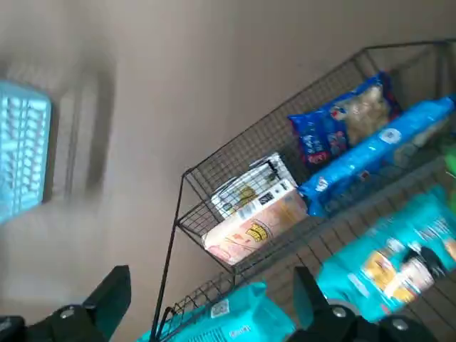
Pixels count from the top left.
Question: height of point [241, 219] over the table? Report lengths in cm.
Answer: Approximately 20.4 centimetres.

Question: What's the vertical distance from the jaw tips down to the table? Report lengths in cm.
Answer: Approximately 43.1 centimetres.

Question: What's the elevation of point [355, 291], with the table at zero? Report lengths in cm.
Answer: Approximately 38.3 centimetres.

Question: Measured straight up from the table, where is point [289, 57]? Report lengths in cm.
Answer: Approximately 0.0 centimetres.

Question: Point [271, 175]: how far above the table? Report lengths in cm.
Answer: Approximately 6.2 centimetres.

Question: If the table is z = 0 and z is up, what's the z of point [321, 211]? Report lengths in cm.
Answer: Approximately 18.8 centimetres.

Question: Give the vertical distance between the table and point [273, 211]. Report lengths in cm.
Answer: Approximately 19.5 centimetres.

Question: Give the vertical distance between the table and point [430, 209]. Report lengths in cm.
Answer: Approximately 37.5 centimetres.

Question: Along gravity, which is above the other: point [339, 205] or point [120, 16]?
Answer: Point [339, 205].

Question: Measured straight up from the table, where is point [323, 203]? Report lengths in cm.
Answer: Approximately 19.6 centimetres.

